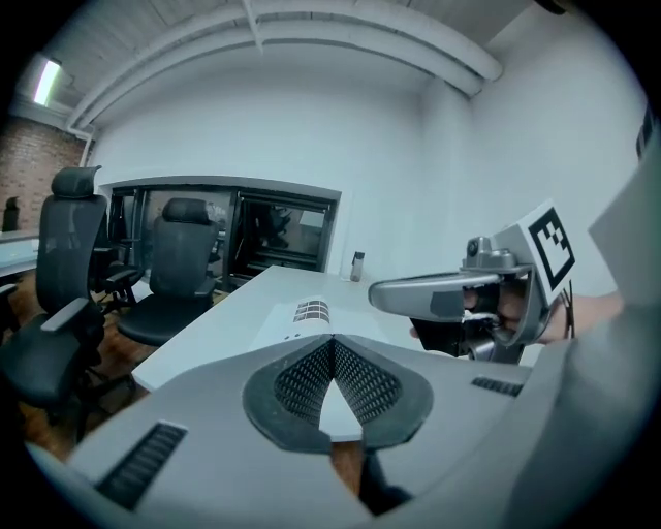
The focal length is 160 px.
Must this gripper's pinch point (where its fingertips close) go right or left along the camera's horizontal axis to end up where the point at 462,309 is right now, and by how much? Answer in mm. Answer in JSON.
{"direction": "right", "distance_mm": 89}

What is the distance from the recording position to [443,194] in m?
0.84

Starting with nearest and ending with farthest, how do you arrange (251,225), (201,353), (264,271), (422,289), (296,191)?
(422,289), (201,353), (264,271), (296,191), (251,225)

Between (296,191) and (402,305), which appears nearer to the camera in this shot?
(402,305)

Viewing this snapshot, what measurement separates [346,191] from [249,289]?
0.90 m

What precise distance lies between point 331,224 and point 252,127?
1.04 meters

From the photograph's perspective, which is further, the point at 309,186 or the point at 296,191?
the point at 296,191

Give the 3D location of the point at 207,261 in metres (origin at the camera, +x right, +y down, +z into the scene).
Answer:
(-0.857, 0.006, 0.908)

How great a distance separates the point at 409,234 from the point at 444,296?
1.21 metres

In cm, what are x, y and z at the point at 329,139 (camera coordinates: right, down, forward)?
(-1.3, -91.8, 100.7)

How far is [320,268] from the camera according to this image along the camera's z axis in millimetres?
1389

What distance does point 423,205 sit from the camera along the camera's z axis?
104.0 centimetres

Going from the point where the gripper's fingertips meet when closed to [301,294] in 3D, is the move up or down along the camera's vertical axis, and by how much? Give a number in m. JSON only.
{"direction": "down", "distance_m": 0.090}

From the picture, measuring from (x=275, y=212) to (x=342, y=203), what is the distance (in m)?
0.71

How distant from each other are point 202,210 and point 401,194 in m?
1.46

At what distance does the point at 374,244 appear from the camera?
1142mm

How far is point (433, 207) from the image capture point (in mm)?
935

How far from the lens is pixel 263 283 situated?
696 mm

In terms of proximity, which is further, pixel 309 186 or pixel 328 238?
pixel 328 238

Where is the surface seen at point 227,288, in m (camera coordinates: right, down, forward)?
(-1.022, 0.273, 1.359)

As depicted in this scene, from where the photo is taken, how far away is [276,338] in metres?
0.33

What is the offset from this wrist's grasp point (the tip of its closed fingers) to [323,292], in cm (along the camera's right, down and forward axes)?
(-4.5, 9.6, 60.9)

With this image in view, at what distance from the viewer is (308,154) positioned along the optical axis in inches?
39.72

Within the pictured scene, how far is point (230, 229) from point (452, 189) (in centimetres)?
174.7

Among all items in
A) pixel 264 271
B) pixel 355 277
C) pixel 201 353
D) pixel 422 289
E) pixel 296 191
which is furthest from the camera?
pixel 296 191

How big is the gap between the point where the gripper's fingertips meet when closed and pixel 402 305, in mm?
53

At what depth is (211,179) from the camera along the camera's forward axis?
1.04 meters
